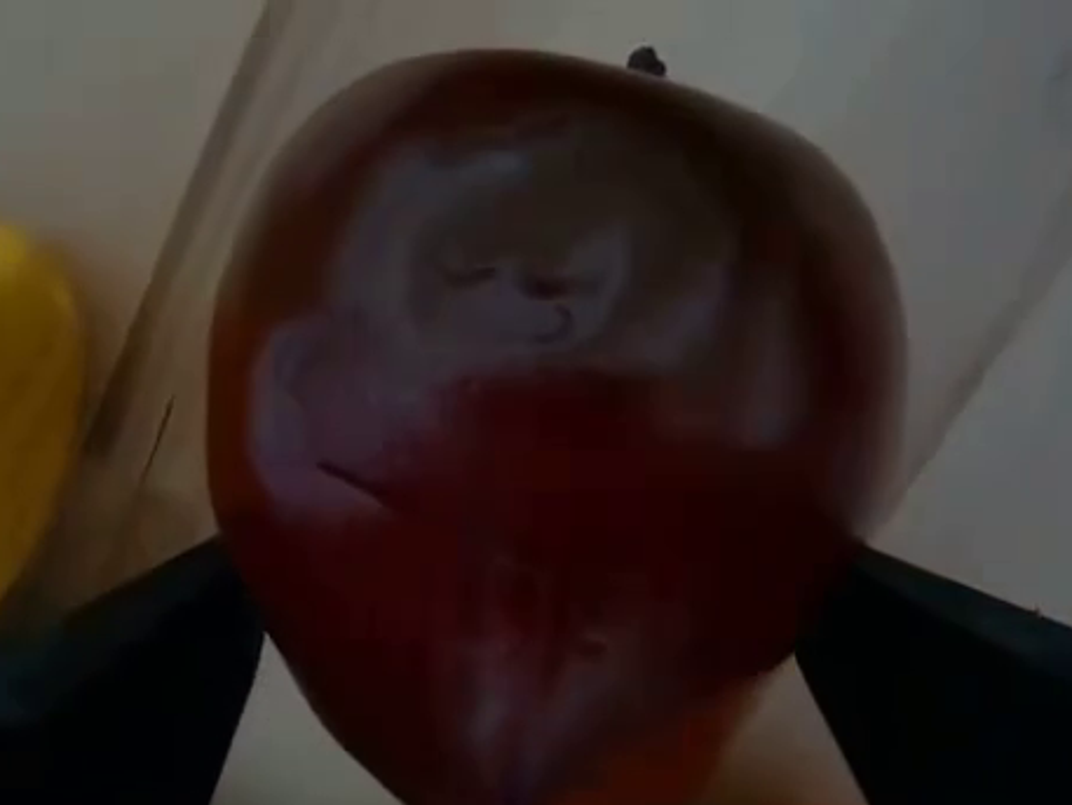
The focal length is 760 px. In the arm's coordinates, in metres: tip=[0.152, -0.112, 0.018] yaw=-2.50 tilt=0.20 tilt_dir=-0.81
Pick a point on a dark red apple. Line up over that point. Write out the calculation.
Dark red apple: at (552, 447)
Going straight down, the gripper lands at: (533, 562)
Error right in the picture ≈ -0.001 m
Error up in the picture ≈ 0.023 m
Picture right, in the arm's axes = (cos(yaw), sin(yaw)) = (cos(-2.50), sin(-2.50)) = (-0.801, -0.598)
Picture up, in the arm's axes = (-sin(yaw), cos(yaw)) = (0.598, -0.801)
Move = error right · picture right + error up · picture up = -0.001 · (-0.801, -0.598) + 0.023 · (0.598, -0.801) = (0.015, -0.018) m
Target = tip + move = (0.152, -0.112) + (0.015, -0.018) = (0.167, -0.130) m
Length of the move = √(0.015² + (-0.018)²) = 0.023 m
Lined up already (within 0.02 m)? 0.023 ≥ 0.02, so no
